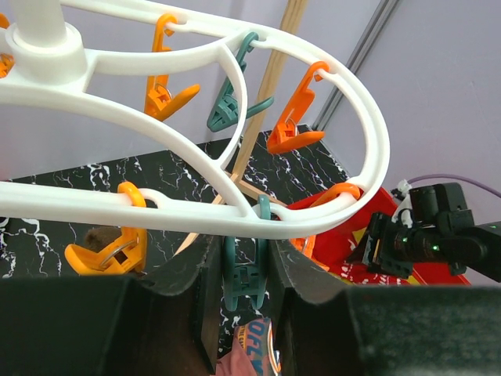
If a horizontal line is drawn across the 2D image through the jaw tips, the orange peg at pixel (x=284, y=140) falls above it.
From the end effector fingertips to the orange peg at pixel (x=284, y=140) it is 8.3 cm.
